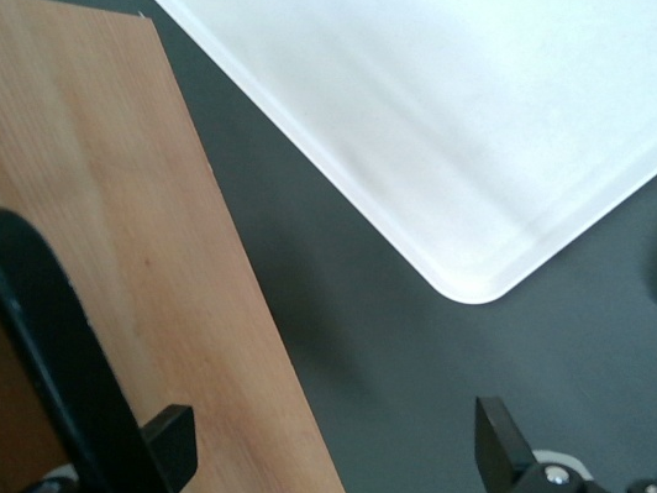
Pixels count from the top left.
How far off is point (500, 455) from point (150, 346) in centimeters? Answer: About 13.1 cm, straight-line.
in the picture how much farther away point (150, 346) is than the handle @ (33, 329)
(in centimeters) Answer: My estimate is 9.5 cm.
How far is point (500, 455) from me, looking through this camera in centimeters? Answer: The depth is 10.5 cm.
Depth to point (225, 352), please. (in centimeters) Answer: 21.2 cm from the camera.
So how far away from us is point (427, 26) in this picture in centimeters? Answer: Maybe 28.9 cm.
